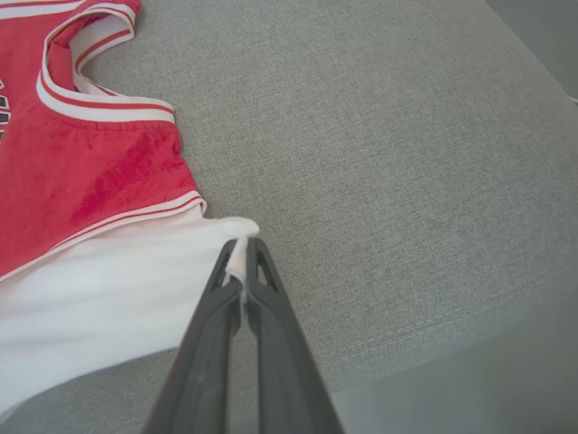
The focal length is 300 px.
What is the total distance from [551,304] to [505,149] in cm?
10.6

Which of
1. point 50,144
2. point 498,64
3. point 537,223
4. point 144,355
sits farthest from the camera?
point 498,64

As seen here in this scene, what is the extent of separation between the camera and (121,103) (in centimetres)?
19.3

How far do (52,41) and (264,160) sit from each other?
18.4 centimetres

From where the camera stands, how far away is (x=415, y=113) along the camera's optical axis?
223 mm

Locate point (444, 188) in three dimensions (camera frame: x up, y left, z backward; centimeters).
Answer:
(1.8, -10.1, -20.6)

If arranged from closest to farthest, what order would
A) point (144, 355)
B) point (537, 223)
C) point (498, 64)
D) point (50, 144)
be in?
point (144, 355) → point (50, 144) → point (537, 223) → point (498, 64)

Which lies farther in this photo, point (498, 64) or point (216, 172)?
point (498, 64)

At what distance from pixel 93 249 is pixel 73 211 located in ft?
0.106

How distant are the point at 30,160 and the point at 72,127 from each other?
3.5cm

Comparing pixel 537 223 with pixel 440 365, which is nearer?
pixel 440 365

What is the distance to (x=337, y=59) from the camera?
23.7 cm

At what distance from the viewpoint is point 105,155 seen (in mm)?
182

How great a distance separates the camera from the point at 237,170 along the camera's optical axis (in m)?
0.203

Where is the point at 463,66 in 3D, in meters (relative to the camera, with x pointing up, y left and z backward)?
(0.113, -0.131, -0.241)

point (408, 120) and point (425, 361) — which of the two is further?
point (408, 120)

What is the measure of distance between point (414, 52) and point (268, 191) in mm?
161

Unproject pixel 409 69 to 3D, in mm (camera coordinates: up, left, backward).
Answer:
(110, -89, -237)

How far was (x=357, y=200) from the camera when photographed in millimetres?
201

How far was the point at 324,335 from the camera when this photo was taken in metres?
0.178

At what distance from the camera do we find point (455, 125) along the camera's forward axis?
22.1 centimetres

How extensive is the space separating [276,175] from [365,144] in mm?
65

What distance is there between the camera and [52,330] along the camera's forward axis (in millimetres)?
146
